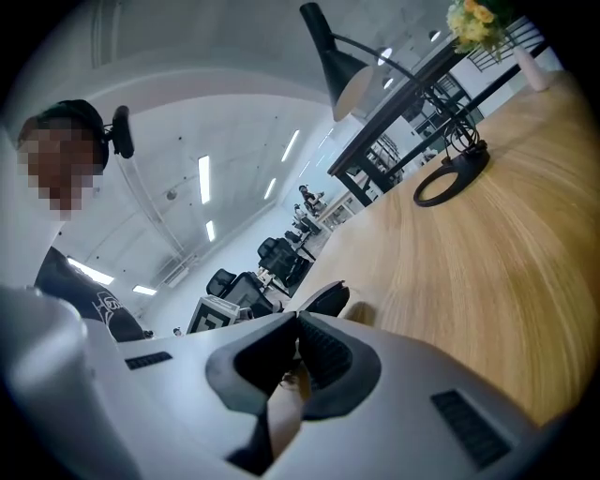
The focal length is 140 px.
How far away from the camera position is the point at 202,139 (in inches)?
85.13

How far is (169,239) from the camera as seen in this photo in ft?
9.85

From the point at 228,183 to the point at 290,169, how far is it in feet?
8.78

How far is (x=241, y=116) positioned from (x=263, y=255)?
10.435 ft

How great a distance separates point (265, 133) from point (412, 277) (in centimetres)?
471.7

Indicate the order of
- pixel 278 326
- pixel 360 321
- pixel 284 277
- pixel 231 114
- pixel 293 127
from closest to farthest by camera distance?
pixel 278 326 < pixel 360 321 < pixel 284 277 < pixel 231 114 < pixel 293 127

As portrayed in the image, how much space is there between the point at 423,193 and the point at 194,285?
5.20 meters

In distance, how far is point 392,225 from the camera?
1.043 feet

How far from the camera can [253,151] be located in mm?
3688

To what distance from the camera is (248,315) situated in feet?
0.73

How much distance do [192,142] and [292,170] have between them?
3897 millimetres

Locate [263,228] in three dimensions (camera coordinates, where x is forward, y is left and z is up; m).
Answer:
(5.098, 1.327, 0.414)

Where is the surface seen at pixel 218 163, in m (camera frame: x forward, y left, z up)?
(3.007, 2.022, 1.896)

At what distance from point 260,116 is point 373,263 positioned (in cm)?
424.8

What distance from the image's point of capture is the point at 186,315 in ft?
10.67

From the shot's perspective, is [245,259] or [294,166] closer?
[245,259]

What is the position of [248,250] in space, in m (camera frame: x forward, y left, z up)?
(4.605, 1.721, -0.379)

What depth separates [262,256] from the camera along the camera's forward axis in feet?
6.25

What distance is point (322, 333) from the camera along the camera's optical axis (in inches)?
3.05

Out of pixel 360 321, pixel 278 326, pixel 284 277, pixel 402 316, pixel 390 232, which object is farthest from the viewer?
pixel 284 277

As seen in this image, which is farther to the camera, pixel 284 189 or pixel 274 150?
pixel 284 189

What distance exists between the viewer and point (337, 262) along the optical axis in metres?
0.44

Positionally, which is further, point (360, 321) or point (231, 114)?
point (231, 114)
